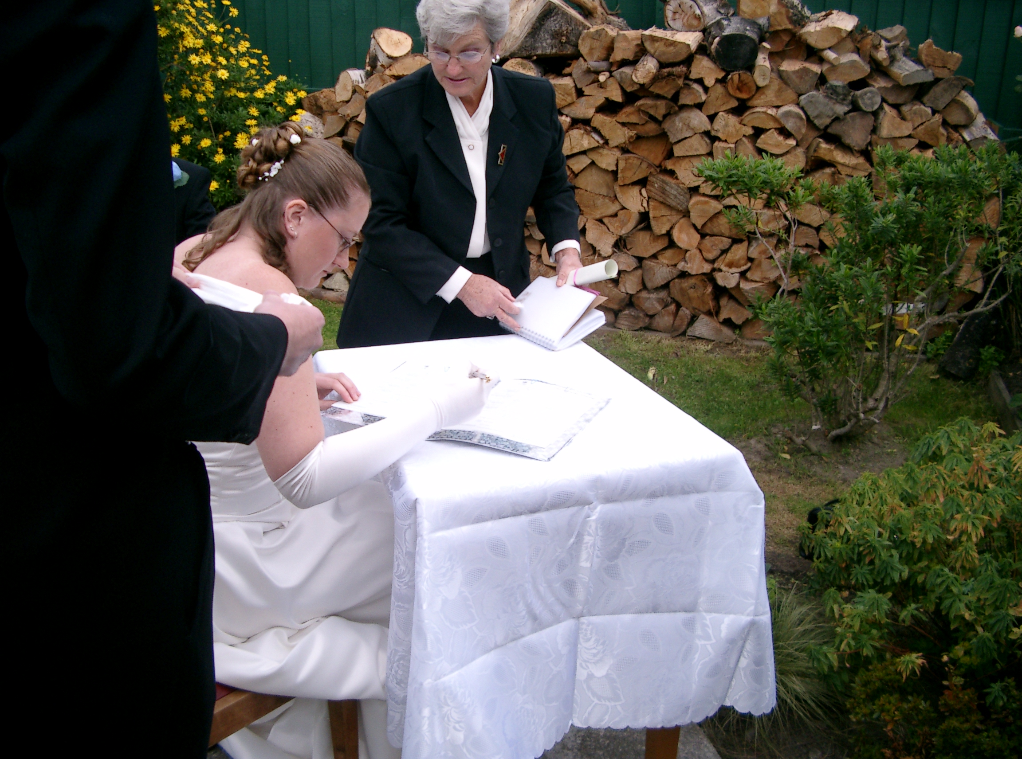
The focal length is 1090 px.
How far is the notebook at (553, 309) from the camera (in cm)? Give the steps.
Edges: (512, 318), (603, 318)
True size ~ 21.1 cm
Size in pixels = 603 - 512 = 91 px
Depth = focal length * true size / size in pixels = 1090 * 21.1 / 91 = 252.7 cm
